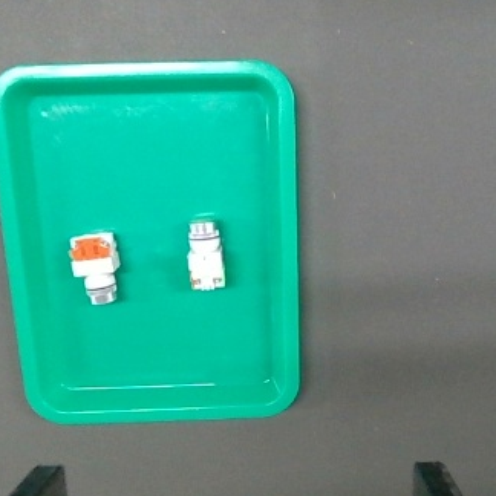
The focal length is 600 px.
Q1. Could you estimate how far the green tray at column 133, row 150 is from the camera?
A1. 0.543 meters

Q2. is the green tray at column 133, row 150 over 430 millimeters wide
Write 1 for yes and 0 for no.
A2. 0

